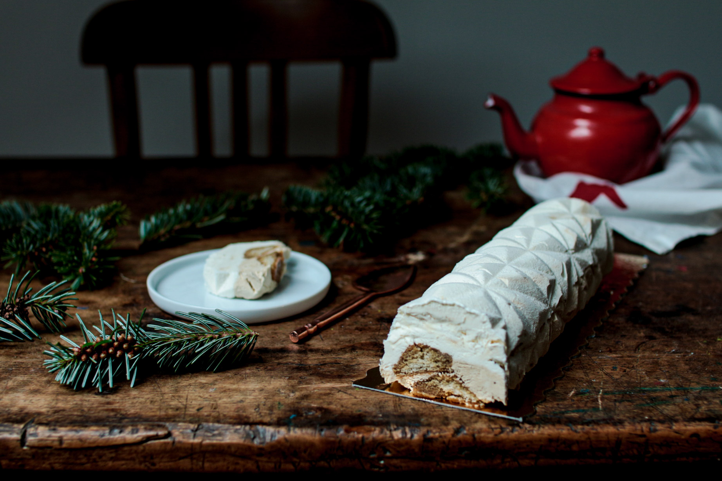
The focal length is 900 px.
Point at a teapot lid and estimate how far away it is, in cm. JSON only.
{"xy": [596, 77], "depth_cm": 99.5}
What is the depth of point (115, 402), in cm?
63.4
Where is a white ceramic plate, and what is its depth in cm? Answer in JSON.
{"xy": [269, 307], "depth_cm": 72.0}
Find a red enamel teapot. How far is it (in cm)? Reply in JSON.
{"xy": [595, 122], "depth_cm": 99.3}
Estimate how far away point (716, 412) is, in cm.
63.6
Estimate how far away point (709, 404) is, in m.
0.643
